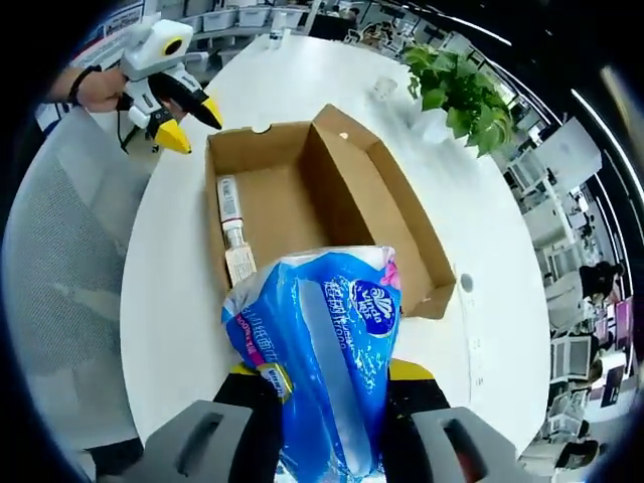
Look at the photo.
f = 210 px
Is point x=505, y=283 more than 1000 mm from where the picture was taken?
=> No
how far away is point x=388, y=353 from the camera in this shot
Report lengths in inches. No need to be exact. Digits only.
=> 3
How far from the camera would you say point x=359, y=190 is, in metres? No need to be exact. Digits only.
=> 0.26
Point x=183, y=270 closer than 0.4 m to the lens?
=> Yes
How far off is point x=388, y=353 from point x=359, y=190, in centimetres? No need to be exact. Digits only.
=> 23
